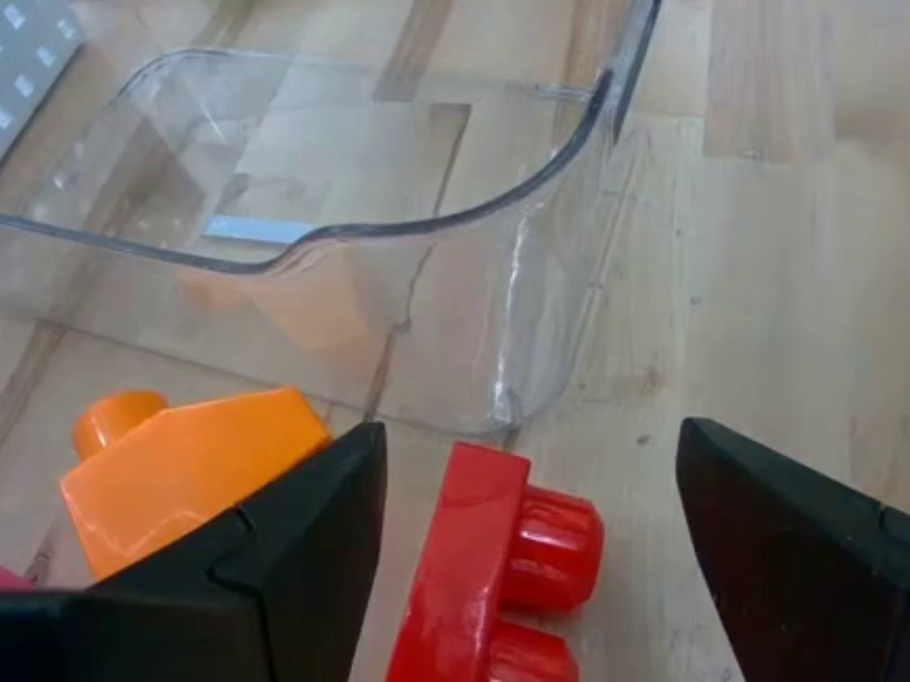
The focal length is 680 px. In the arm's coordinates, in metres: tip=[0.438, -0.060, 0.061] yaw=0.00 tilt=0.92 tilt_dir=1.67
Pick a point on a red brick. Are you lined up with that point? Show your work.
Red brick: pixel (501, 578)
Spot straight below the gripper: (549, 532)
Offset right in the image ≈ -0.010 m
Offset up in the image ≈ -0.010 m
Image right, in the arm's axes = (cos(yaw), sin(yaw)) = (cos(0.00), sin(0.00)) = (1.000, 0.000)
Image up, in the arm's axes = (-sin(yaw), cos(yaw)) = (0.000, 1.000)
Move = offset right · image right + offset up · image up = -0.010 · (1.000, 0.000) + (-0.010) · (0.000, 1.000) = (-0.010, -0.010) m
Target = tip + move = (0.438, -0.060) + (-0.010, -0.010) = (0.428, -0.070) m
Length of the move = √((-0.010)² + (-0.010)²) = 0.014 m
Lined up (within 0.02 m)? 0.014 < 0.02, so yes
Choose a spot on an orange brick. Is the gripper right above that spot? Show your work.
Orange brick: pixel (193, 467)
Spot straight below the gripper: (549, 532)
Offset right in the image ≈ -0.087 m
Offset up in the image ≈ 0.018 m
Image right, in the arm's axes = (cos(yaw), sin(yaw)) = (cos(0.00), sin(0.00)) = (1.000, 0.000)
Image up, in the arm's axes = (-sin(yaw), cos(yaw)) = (0.000, 1.000)
Move = offset right · image right + offset up · image up = -0.087 · (1.000, 0.000) + 0.018 · (0.000, 1.000) = (-0.087, 0.018) m
Target = tip + move = (0.438, -0.060) + (-0.087, 0.018) = (0.351, -0.042) m
Length of the move = √((-0.087)² + 0.018²) = 0.089 m
Lined up (within 0.02 m)? 0.089 ≥ 0.02, so no
